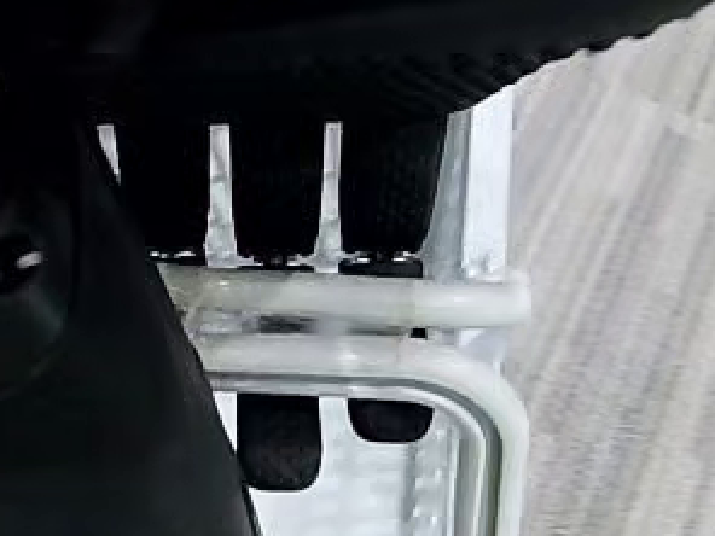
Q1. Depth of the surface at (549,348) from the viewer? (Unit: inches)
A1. about 30.0in

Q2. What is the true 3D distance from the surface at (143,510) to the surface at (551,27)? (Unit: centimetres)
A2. about 5.3cm

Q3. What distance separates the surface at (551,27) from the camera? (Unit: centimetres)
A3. about 6.3cm

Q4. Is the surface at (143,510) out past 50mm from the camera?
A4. yep

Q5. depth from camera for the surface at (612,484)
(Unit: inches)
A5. about 27.0in

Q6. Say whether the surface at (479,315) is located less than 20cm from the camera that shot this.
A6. yep

